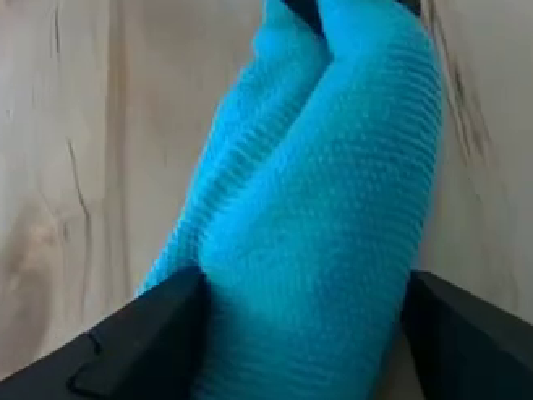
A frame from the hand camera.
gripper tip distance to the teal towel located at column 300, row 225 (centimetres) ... 2.1
